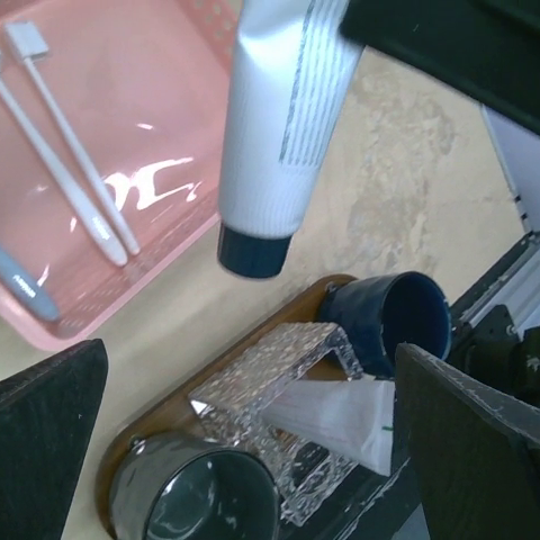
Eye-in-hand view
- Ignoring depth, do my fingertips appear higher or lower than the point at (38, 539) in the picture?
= Higher
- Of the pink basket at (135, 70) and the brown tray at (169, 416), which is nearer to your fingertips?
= brown tray
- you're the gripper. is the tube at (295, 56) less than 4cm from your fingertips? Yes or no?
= No
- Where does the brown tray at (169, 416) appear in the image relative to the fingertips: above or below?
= Below
